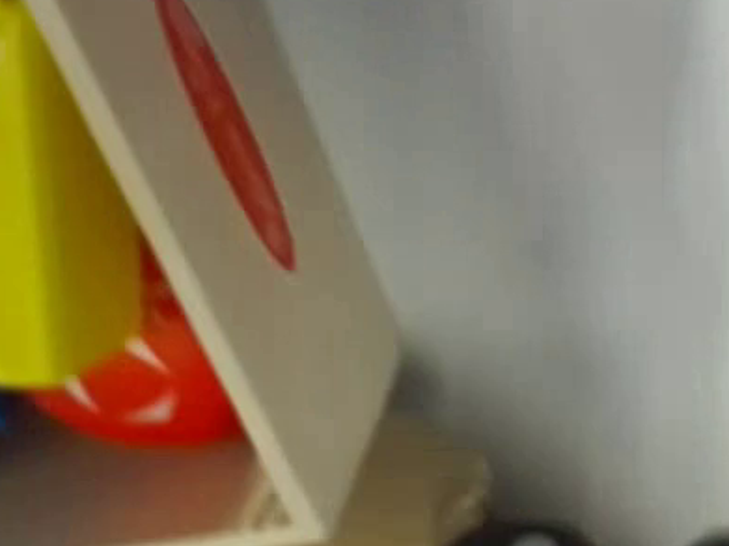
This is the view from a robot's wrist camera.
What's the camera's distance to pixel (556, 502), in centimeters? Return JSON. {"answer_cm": 30.1}
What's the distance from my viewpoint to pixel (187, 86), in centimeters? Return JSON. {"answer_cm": 22.6}
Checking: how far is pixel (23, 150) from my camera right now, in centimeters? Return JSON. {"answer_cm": 20.7}
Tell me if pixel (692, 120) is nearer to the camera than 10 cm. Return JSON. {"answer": false}
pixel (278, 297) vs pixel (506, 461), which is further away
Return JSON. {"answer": "pixel (506, 461)"}
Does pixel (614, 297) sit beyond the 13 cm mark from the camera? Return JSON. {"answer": true}
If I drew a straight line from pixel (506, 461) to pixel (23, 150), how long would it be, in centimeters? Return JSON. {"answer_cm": 13.2}
